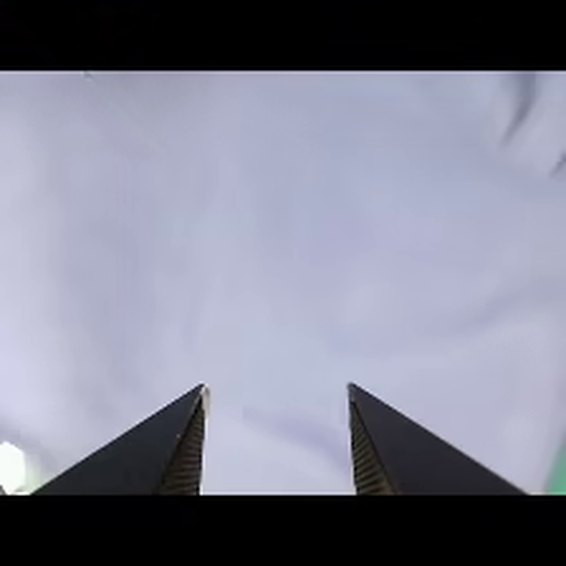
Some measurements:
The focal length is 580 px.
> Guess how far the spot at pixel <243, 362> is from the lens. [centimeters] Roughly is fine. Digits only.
36
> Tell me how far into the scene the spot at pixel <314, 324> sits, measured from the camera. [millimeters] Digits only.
333
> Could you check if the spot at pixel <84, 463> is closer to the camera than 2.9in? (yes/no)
no
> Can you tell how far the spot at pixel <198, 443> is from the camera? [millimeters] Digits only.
154
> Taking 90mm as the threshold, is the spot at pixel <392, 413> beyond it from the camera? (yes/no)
yes
